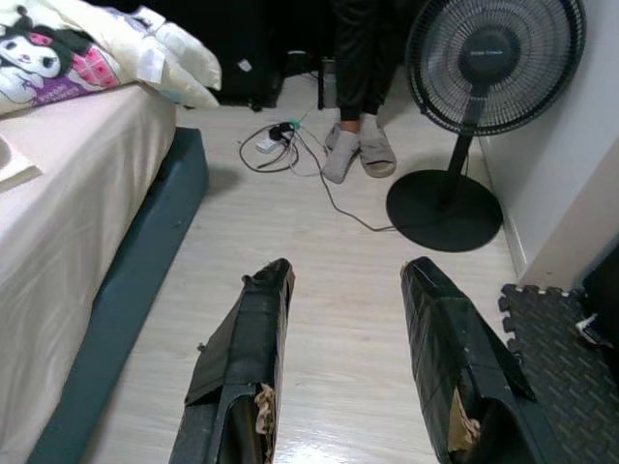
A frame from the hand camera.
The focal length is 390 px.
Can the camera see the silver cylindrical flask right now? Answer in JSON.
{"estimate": false}
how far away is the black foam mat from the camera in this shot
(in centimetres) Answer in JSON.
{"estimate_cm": 85.1}
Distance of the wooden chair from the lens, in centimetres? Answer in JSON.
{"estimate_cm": null}
